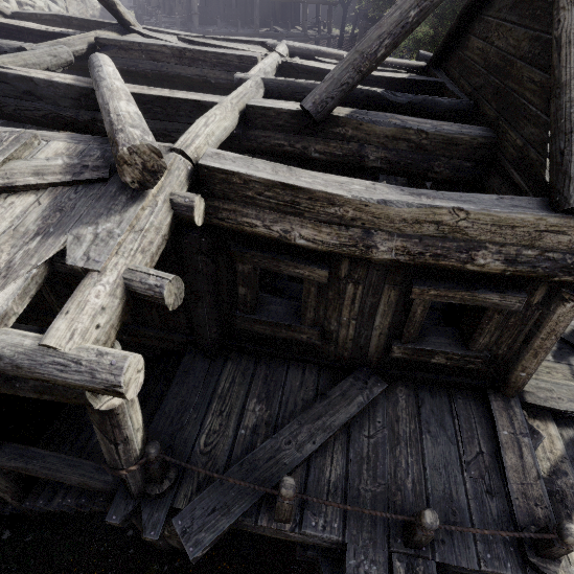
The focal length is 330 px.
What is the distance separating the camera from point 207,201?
3994mm

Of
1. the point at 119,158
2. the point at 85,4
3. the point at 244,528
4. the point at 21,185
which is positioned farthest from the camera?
the point at 85,4

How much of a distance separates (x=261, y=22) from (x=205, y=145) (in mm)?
30153

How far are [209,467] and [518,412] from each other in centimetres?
459

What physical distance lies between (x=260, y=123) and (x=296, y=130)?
622mm

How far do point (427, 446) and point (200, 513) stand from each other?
3134mm

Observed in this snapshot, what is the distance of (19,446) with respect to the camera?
14.3 ft

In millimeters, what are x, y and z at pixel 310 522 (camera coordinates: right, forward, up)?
(276, 4009, -2807)

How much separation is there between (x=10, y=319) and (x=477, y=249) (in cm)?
448

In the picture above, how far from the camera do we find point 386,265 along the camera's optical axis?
4192 millimetres

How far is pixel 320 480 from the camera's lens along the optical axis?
4333 mm

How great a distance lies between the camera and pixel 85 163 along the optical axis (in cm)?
350

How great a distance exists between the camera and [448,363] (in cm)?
497

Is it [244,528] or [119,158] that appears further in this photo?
[244,528]

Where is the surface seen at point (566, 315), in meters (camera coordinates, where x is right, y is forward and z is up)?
(3.38, 4.06, -0.34)

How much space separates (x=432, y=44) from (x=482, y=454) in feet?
56.5

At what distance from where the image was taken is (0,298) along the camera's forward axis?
2.55 meters

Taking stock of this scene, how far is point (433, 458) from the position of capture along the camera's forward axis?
464 cm

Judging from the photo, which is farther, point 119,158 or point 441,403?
point 441,403

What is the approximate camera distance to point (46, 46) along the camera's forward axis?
7.38 m

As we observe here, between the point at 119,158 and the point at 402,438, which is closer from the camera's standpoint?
the point at 119,158

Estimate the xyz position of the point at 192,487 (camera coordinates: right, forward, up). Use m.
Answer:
(-1.17, 4.16, -2.49)

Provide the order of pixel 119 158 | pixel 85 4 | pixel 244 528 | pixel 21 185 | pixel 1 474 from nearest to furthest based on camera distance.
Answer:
1. pixel 119 158
2. pixel 21 185
3. pixel 244 528
4. pixel 1 474
5. pixel 85 4
